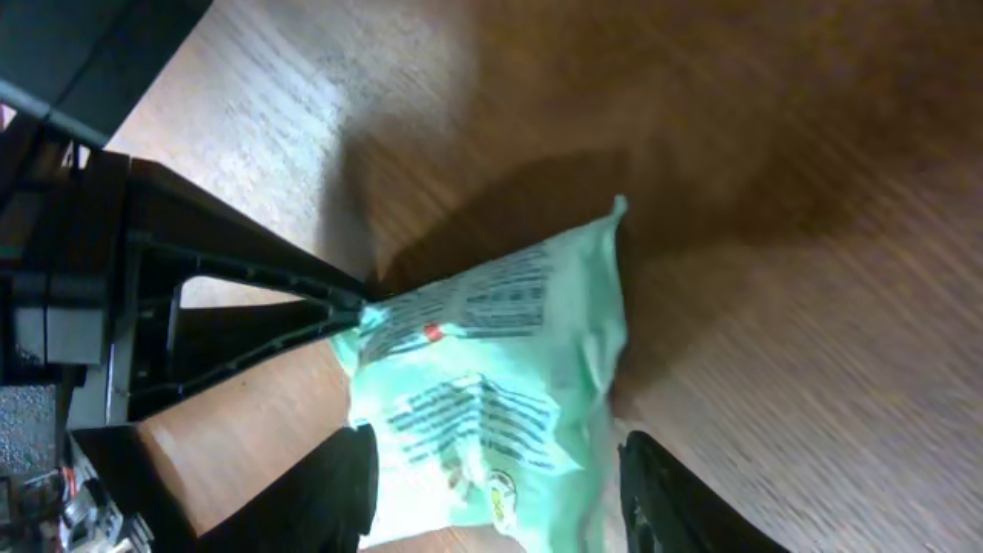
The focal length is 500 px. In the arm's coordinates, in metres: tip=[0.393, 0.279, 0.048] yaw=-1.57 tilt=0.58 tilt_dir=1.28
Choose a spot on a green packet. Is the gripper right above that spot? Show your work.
Green packet: pixel (479, 355)
Where the gripper would land: (541, 403)
Error right in the image ≈ -0.017 m
Error up in the image ≈ 0.007 m
Image right, in the arm's axes = (cos(yaw), sin(yaw)) = (cos(-1.57), sin(-1.57)) = (0.001, -1.000)
Image up, in the arm's axes = (-sin(yaw), cos(yaw)) = (1.000, 0.001)
Move = error right × image right + error up × image up = -0.017 × (0.001, -1.000) + 0.007 × (1.000, 0.001) = (0.007, 0.017) m
New position = tip + move = (0.393, 0.279) + (0.007, 0.017) = (0.400, 0.296) m
Length of the move = √(0.007² + 0.017²) = 0.018 m
Lined up (within 0.02 m)? 0.018 < 0.02, so yes
